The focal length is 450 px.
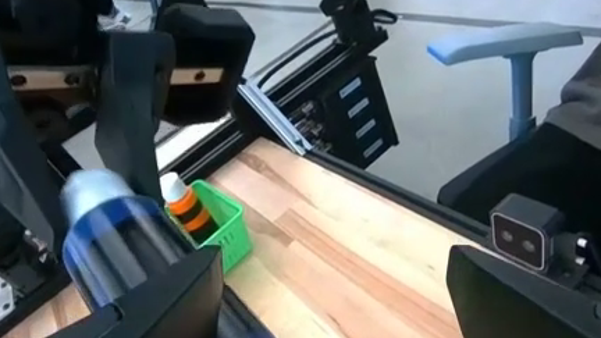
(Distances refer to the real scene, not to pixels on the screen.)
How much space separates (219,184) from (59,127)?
41.9 cm

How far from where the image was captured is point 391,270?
0.41 m

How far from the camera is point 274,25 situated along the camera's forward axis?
11.620 feet

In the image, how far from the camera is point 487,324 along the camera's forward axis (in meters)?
0.09

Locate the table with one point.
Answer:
(365, 294)

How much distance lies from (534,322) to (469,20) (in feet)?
8.75

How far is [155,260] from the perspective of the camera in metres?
0.12

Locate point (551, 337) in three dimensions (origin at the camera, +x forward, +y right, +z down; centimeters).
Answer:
(7.0, 4.0, 2.7)

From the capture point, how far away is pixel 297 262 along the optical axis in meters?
0.46

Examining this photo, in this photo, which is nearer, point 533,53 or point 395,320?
point 395,320

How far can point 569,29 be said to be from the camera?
0.79 meters

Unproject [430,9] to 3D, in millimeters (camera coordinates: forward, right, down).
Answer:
(2767, 789, -970)

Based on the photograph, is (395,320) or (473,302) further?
(395,320)

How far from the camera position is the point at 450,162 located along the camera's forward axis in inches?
65.18

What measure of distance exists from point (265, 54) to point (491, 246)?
2940 millimetres

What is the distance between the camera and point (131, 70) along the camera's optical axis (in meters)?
0.18

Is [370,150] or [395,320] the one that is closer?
[395,320]

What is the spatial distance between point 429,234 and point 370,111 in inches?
15.38
